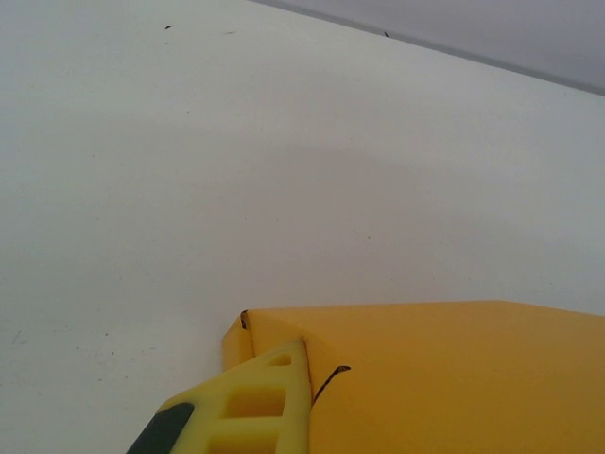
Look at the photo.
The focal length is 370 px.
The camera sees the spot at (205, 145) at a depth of 244 mm.
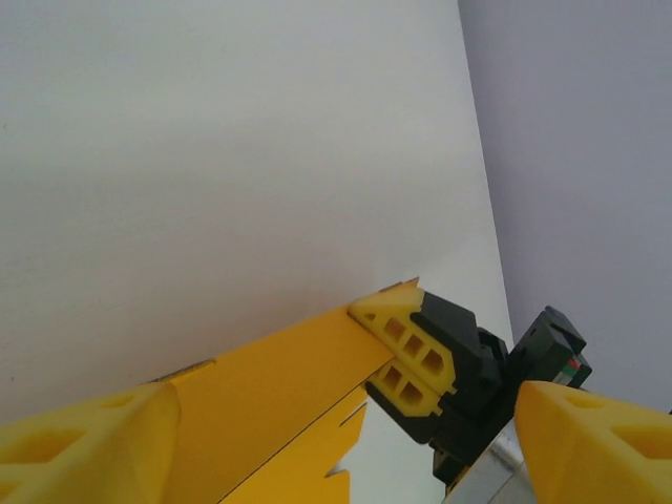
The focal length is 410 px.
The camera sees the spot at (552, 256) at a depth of 664 mm.
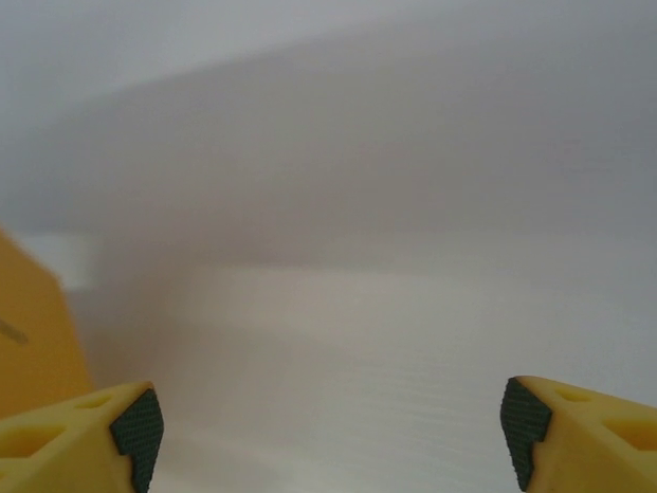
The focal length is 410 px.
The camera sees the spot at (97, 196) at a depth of 315 mm.
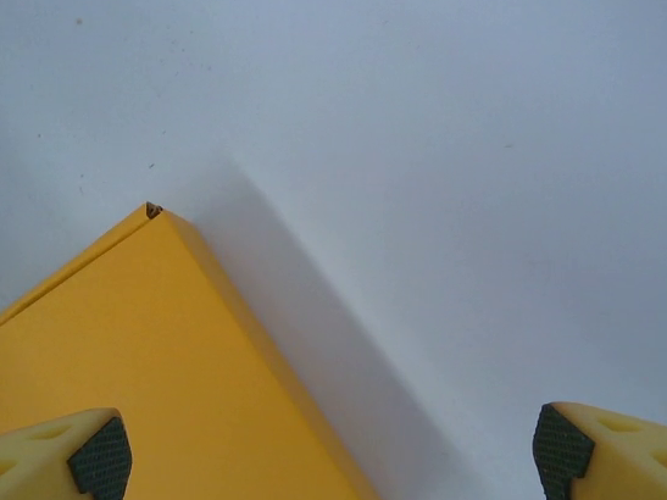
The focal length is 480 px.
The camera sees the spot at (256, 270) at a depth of 202 mm.
